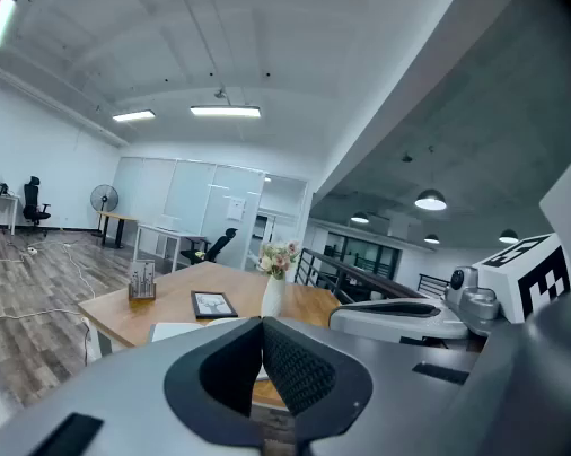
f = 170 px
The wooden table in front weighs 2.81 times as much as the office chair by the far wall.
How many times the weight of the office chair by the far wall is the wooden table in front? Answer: The wooden table weighs 2.81 times as much as that office chair.
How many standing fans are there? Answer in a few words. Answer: Just one
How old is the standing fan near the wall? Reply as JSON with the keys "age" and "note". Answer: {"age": null, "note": "The photo can't show how old the fan is."}
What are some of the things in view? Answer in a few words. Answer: Table, vase, picture frame, office chairs, fan, lights
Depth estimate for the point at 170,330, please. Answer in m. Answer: about 0.4 m
